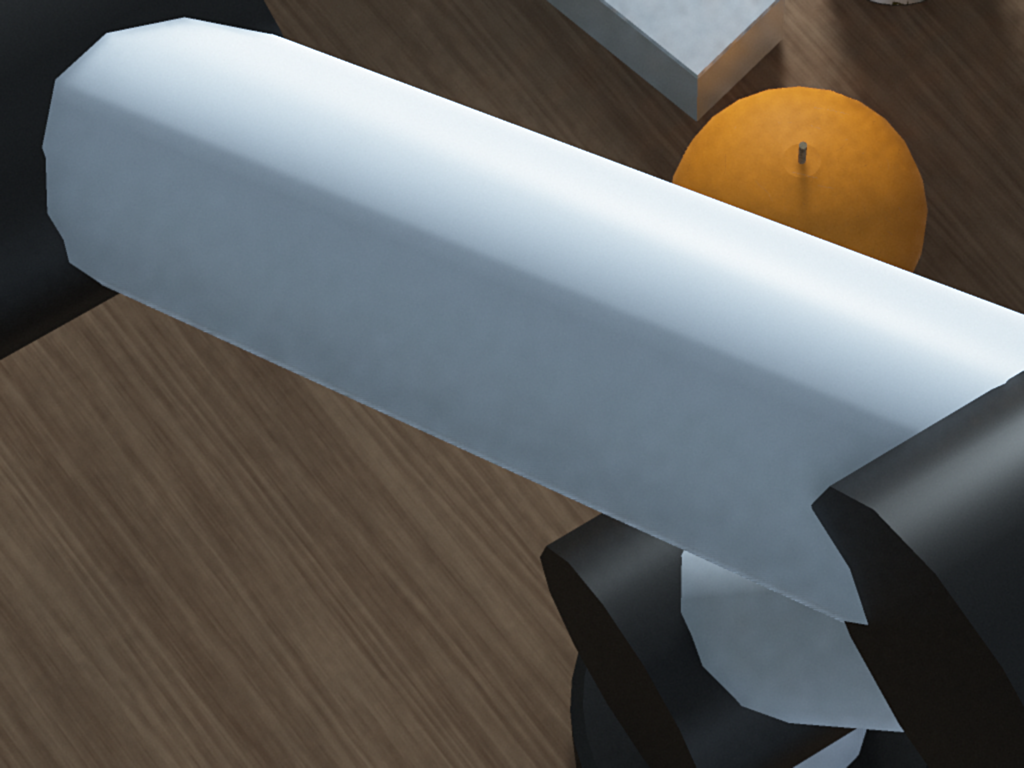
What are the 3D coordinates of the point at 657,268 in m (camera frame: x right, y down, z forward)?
(0.028, -0.022, 0.630)

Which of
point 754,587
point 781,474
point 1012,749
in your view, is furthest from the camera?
point 754,587

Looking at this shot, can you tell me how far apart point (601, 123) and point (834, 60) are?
0.272 feet

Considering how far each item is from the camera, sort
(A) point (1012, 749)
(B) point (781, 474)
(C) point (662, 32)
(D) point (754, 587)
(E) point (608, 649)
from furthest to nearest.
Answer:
(C) point (662, 32) → (E) point (608, 649) → (D) point (754, 587) → (B) point (781, 474) → (A) point (1012, 749)

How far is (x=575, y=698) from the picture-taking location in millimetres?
984

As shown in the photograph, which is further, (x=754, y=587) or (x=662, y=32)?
(x=662, y=32)

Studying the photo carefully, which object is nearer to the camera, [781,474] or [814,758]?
[781,474]

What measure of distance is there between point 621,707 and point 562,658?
0.372 ft

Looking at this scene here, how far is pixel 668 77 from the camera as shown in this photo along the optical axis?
108.8 cm

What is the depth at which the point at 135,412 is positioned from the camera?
1064mm

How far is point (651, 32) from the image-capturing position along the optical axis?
1077 millimetres

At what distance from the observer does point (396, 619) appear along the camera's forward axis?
103.1 centimetres

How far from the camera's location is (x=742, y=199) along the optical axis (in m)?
1.006

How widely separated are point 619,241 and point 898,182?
391 millimetres

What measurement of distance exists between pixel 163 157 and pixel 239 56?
30mm

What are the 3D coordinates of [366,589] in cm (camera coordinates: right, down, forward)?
(-4.7, 6.6, 103.6)

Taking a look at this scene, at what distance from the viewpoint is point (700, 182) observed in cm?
101.7

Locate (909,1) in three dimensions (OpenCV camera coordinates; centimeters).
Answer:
(13.6, -13.1, 110.6)

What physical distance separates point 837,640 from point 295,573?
365mm

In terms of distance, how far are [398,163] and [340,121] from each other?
21 mm

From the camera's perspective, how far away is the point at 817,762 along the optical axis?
937 mm

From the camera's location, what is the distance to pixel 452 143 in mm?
672
